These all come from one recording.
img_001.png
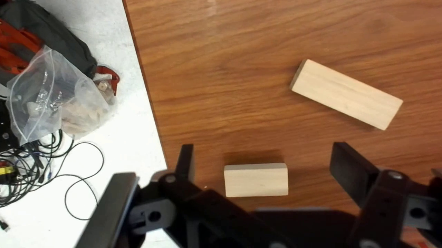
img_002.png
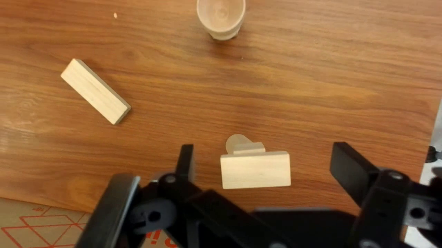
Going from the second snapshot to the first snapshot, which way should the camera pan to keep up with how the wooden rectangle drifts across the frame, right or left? right
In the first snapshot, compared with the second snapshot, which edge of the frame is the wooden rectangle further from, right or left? left
